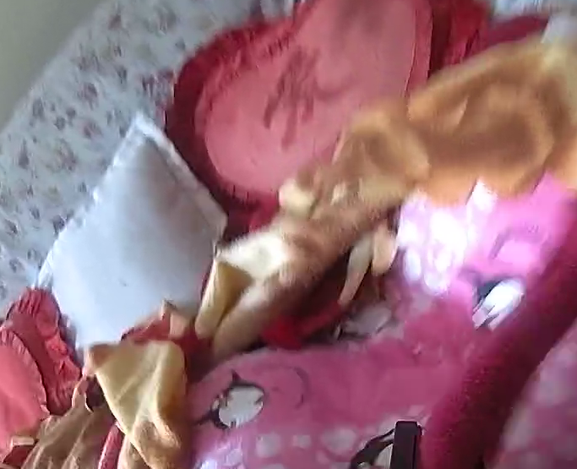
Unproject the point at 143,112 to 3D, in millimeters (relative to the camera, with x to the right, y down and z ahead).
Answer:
(-221, -181, 743)

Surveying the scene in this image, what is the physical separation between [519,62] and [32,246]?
0.80m

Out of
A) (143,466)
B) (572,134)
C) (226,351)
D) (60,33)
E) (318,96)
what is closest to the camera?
(572,134)

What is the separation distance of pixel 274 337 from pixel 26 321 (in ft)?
1.81

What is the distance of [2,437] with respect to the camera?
701 mm

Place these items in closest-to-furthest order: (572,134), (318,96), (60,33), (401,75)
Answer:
(572,134) < (401,75) < (318,96) < (60,33)

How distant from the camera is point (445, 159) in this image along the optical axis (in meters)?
0.26

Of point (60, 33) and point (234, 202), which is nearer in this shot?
point (234, 202)

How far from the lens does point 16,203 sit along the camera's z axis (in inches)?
31.53

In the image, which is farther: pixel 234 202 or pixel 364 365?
pixel 234 202

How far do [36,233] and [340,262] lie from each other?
648 mm

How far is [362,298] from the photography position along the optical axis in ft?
1.09

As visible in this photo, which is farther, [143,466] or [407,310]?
[407,310]

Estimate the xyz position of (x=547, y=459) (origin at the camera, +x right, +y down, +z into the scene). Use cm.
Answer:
(10.1, 9.0, 17.5)

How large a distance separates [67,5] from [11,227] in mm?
476

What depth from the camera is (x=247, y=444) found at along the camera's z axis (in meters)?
0.23

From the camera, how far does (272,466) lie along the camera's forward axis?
21.4 centimetres

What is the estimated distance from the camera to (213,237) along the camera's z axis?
0.69m

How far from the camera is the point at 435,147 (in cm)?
26.3

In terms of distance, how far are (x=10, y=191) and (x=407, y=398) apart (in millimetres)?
794

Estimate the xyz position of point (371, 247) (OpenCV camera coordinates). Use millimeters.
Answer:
(52, 8, 326)

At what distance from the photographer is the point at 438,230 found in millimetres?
280

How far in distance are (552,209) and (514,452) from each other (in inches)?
4.40
